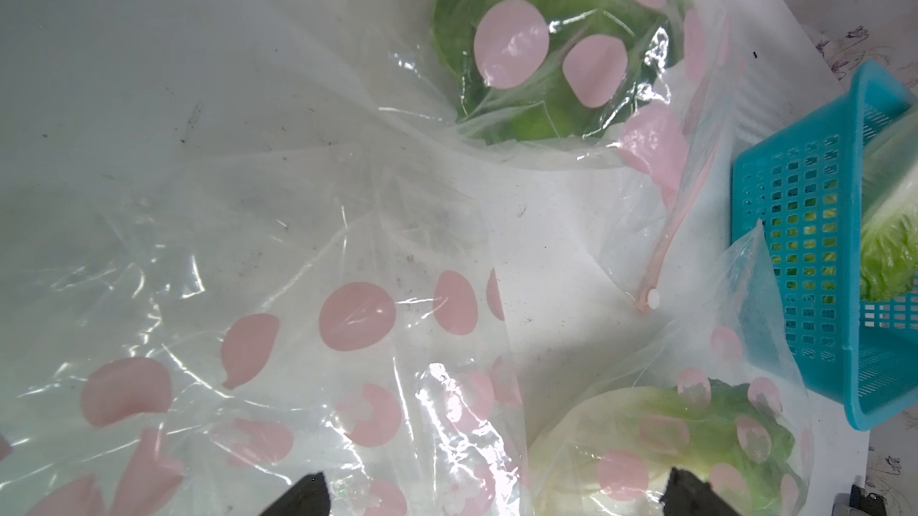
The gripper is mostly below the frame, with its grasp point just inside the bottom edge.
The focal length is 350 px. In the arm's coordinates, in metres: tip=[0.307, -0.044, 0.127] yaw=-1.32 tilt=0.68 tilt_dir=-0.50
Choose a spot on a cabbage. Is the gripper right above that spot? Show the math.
Cabbage: pixel (907, 175)
Going straight down, the gripper lands at: (398, 389)
Error right in the picture ~ 0.407 m
Error up in the picture ~ 0.142 m
Picture right, in the arm's axes = (cos(yaw), sin(yaw)) = (cos(-1.32), sin(-1.32)) = (0.248, -0.969)
Picture up, in the arm's axes = (-sin(yaw), cos(yaw)) = (0.969, 0.248)
Move = error right * picture right + error up * picture up = 0.407 * (0.248, -0.969) + 0.142 * (0.969, 0.248) = (0.239, -0.359) m
Target = tip + move = (0.307, -0.044) + (0.239, -0.359) = (0.546, -0.403) m
Distance to move = sqrt(0.239**2 + (-0.359)**2) = 0.431 m
Lined up (within 0.02 m)? 0.431 >= 0.02, so no
